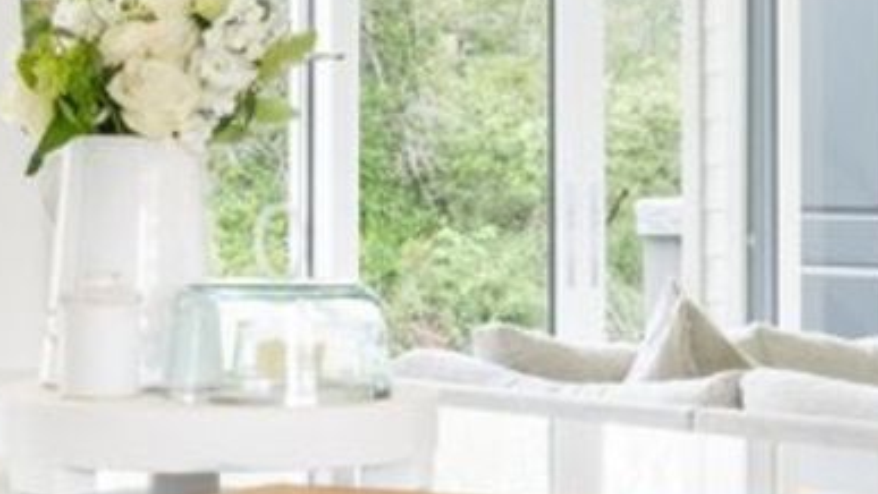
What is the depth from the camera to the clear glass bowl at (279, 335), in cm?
266.4
